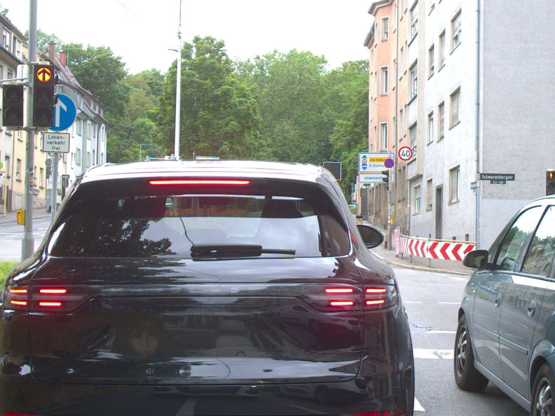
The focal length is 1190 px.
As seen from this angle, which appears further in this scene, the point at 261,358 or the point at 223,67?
the point at 223,67

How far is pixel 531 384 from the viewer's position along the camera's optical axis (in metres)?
7.34

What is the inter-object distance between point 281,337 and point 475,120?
3566 centimetres

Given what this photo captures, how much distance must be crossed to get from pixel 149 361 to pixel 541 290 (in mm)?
3309

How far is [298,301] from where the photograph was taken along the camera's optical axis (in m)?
4.90

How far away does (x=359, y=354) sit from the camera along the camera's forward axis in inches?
194

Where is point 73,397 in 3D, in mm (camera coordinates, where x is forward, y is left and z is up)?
(5009, 863, -797)

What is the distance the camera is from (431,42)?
1985 inches

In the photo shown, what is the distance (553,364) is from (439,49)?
43255mm

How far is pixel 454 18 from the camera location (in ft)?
147

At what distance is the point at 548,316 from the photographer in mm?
6896

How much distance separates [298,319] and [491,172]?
32.3m

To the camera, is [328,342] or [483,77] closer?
[328,342]

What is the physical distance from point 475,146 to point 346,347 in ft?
116

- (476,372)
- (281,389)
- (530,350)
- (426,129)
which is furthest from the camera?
(426,129)

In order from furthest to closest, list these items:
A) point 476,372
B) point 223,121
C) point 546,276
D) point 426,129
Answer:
point 223,121 → point 426,129 → point 476,372 → point 546,276

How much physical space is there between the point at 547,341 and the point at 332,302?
2326 mm

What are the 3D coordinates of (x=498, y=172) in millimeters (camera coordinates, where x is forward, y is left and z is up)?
(36131, -6702, 1060)

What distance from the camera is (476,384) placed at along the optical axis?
909 cm

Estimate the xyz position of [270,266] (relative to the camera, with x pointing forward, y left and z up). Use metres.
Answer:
(4.95, 0.03, -0.24)

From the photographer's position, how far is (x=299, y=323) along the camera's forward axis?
4845 mm

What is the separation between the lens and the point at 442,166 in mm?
47363

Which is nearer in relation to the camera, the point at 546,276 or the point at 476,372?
the point at 546,276
